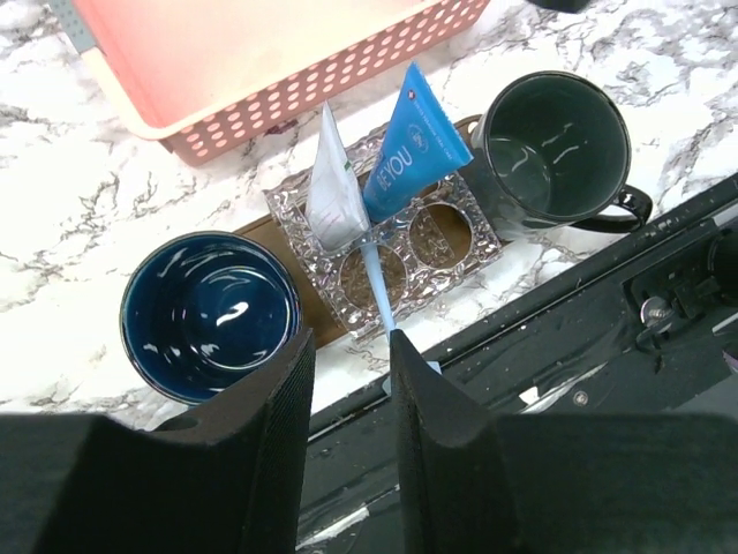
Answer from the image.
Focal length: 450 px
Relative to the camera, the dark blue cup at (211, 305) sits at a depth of 29.9 cm.
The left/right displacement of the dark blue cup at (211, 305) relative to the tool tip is 10.0 cm to the left.
